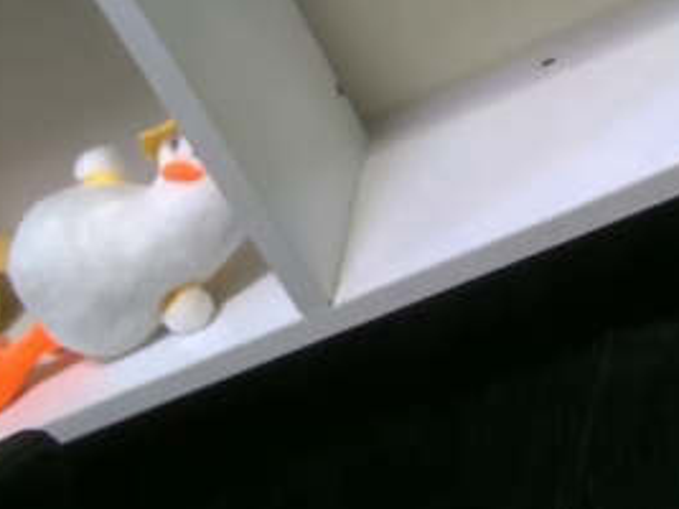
Out of point (x=578, y=456) and point (x=545, y=87), which is closer in? Answer in JSON.
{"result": "point (x=578, y=456)"}

Out of point (x=169, y=181) and point (x=39, y=169), which is closer in? Answer in JSON.
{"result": "point (x=169, y=181)"}

Out of point (x=115, y=8) and point (x=100, y=271), which is closer in? Answer in JSON.
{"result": "point (x=115, y=8)"}

Estimate how far from the lens point (x=275, y=296) is. [inches] Answer in JSON.
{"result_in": 15}

